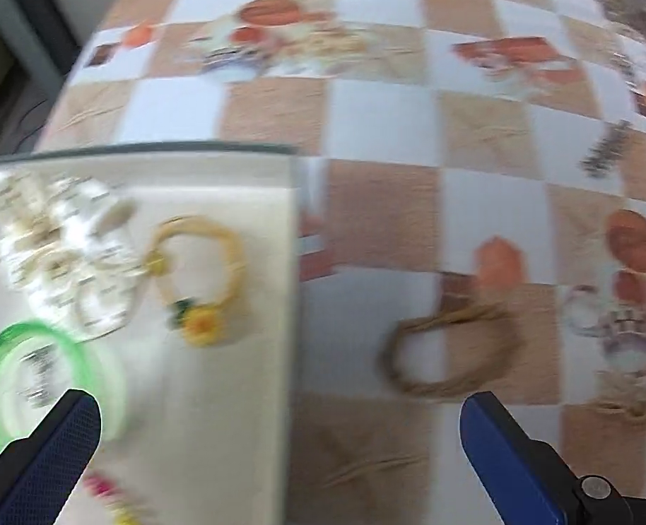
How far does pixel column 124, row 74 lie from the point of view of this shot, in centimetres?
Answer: Roughly 27.0 cm from the viewpoint.
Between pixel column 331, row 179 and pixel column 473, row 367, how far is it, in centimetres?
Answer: It comes to 12.3 cm.
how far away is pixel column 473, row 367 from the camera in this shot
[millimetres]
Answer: About 198 mm from the camera.
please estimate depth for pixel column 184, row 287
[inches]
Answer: 8.2 in from the camera.
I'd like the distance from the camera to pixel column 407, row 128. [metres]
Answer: It's 0.248 m away.
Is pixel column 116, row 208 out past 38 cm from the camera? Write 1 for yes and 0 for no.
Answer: 0
